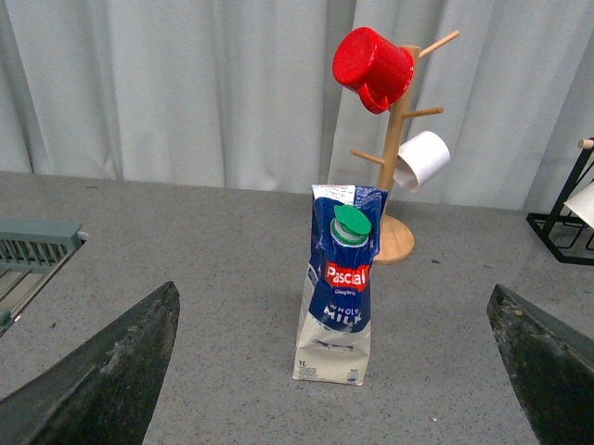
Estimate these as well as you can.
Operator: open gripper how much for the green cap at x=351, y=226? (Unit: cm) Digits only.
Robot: 3.1
